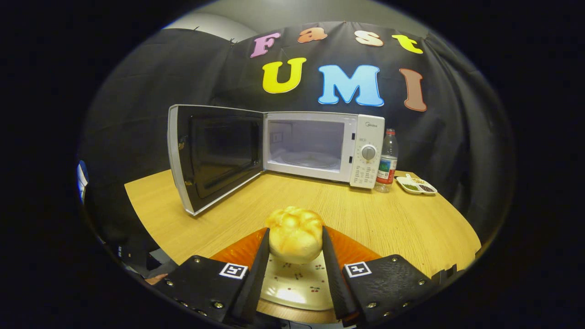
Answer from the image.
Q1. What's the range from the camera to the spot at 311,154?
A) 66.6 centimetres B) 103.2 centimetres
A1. A

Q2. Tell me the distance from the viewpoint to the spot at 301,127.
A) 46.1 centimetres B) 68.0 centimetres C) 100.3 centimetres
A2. B

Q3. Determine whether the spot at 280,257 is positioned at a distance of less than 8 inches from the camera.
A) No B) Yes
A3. B

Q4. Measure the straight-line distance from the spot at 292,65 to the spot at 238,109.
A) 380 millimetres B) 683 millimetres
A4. B

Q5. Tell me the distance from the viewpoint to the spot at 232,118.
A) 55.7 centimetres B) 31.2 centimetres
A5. B

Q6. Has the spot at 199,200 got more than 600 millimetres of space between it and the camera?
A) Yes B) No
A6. B

